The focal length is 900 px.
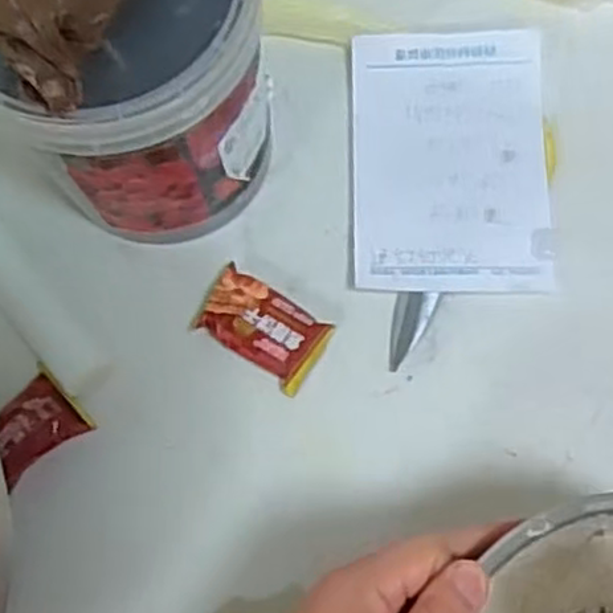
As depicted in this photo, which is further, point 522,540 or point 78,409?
point 78,409

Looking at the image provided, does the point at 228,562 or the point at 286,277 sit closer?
the point at 228,562

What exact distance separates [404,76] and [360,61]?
0.107 feet

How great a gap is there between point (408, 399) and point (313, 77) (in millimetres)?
235

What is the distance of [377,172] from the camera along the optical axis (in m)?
0.608

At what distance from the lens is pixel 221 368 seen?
57.7cm

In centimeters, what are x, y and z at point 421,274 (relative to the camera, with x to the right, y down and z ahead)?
(7.5, -2.0, 58.2)

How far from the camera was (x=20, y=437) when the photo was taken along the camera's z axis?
1.812 feet

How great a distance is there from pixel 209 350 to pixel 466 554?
0.244 metres

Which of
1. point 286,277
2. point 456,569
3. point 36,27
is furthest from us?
point 286,277

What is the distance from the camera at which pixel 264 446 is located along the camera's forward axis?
22.11 inches

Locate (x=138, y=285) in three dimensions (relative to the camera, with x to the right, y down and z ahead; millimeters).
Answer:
(-109, -13, 597)

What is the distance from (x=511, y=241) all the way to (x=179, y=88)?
0.793 feet

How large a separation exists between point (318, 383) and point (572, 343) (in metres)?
0.166

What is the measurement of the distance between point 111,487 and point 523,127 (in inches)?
14.07

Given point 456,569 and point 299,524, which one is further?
point 299,524

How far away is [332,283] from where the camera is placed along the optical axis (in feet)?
1.959

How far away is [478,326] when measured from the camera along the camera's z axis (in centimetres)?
57.7

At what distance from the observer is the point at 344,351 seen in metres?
0.581

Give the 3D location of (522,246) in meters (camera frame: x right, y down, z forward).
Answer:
(0.141, -0.039, 0.582)

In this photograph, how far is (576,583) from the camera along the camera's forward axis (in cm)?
41.2

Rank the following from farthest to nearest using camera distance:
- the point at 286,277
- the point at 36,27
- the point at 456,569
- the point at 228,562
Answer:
the point at 286,277, the point at 228,562, the point at 36,27, the point at 456,569

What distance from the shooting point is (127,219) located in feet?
1.879
